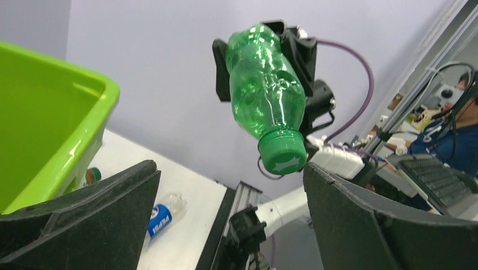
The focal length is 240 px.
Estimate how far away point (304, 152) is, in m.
0.163
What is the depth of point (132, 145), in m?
0.834
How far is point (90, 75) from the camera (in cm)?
33.4
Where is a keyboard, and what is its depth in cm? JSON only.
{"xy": [437, 178], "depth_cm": 59.2}
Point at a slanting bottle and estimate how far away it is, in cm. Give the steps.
Pixel: (268, 95)
Opposite edges: (233, 114), (302, 87)
Size in the image = √((302 - 233)² + (114 - 87)²) = 74 px
Physical size ≈ 5.7 cm
Distance = focal length · physical size / size in the image = 240 · 5.7 / 74 = 18.5 cm
